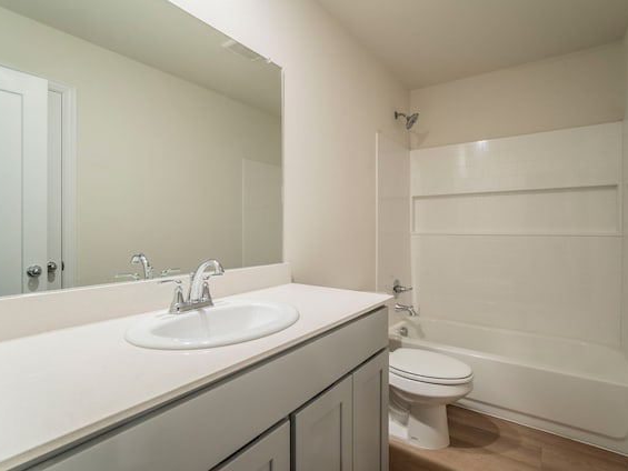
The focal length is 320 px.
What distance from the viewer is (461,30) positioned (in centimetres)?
207

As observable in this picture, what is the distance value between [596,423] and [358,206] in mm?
1803

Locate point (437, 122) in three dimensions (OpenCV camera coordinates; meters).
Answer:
(1.12, -1.02, 2.85)

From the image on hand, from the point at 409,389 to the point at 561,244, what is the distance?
1674mm

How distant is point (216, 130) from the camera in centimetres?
135

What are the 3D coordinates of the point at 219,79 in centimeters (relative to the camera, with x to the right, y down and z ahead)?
(-40, -67, 136)

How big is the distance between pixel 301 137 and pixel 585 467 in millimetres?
2220

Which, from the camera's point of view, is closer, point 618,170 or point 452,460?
point 452,460

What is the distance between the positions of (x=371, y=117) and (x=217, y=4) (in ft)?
4.40

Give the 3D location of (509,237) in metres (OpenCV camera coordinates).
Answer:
(1.57, 0.01, 2.51)

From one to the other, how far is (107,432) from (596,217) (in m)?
2.94

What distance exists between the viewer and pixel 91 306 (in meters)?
0.95

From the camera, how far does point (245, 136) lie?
4.82 ft

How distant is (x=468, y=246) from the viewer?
106 inches

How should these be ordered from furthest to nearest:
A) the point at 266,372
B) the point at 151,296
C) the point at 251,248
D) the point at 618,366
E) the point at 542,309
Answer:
the point at 542,309, the point at 618,366, the point at 251,248, the point at 151,296, the point at 266,372

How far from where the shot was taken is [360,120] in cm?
223

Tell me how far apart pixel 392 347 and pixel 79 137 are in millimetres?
2070

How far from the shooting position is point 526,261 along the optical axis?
244 cm

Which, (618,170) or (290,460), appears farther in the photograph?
(618,170)

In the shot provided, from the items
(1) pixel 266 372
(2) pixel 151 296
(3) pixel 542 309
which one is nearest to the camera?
(1) pixel 266 372

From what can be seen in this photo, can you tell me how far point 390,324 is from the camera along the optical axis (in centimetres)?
249

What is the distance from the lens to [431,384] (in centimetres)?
162

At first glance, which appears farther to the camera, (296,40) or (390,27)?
(390,27)
